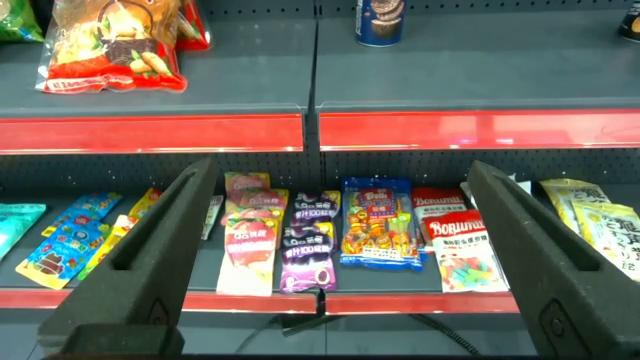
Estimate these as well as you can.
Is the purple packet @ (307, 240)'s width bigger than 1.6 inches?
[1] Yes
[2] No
1
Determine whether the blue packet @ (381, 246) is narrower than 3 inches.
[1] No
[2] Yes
1
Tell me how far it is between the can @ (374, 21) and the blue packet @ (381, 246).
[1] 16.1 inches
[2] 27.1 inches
1
